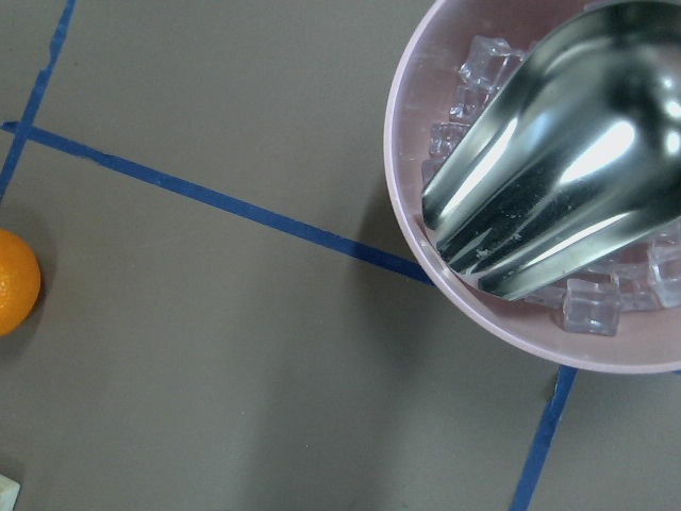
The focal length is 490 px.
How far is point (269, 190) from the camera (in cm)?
32.9
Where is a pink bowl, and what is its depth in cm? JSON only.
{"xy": [646, 345], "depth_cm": 22.8}
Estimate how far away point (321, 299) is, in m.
0.32
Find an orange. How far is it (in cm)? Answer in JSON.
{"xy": [19, 272], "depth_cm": 31.8}
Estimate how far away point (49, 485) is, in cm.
33.7
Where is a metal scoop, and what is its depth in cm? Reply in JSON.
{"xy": [564, 175], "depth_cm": 23.0}
